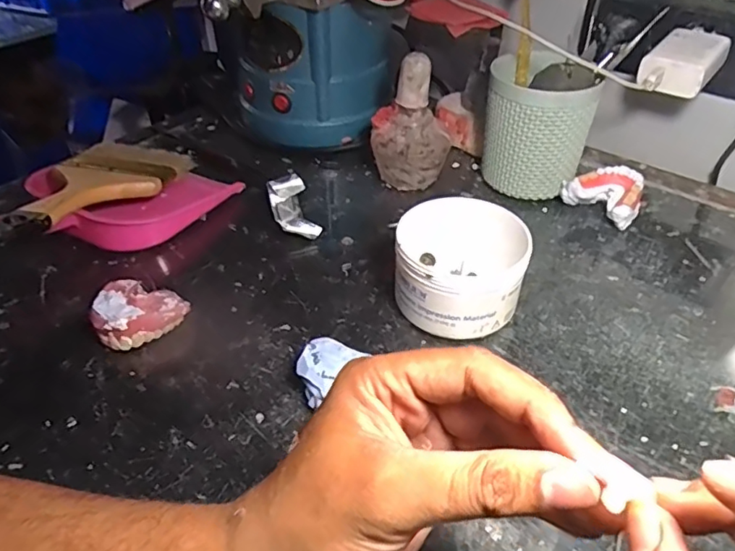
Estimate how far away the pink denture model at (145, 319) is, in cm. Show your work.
Edges: (89, 310), (190, 310)
Physical size ≈ 7.3 cm
Apparent size = 190 - 89 = 101 px
Focal length ≈ 570 px
Depth = focal length * physical size / apparent size = 570 * 7.3 / 101 = 41.2 cm
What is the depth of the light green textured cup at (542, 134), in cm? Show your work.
Edges: (542, 50), (542, 200)
Physical size ≈ 13.8 cm
Apparent size = 200 - 50 = 150 px
Depth = focal length * physical size / apparent size = 570 * 13.8 / 150 = 52.4 cm
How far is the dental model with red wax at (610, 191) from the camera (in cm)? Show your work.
Edges: (564, 182), (636, 217)
Physical size ≈ 7.2 cm
Apparent size = sqrt((636 - 564)^2 + (217 - 182)^2) = 80 px
Depth = focal length * physical size / apparent size = 570 * 7.2 / 80 = 51.3 cm
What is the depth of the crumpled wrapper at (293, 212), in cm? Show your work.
Edges: (286, 175), (313, 240)
Physical size ≈ 6.2 cm
Apparent size = sqrt((313 - 286)^2 + (240 - 175)^2) = 70 px
Depth = focal length * physical size / apparent size = 570 * 6.2 / 70 = 50.5 cm
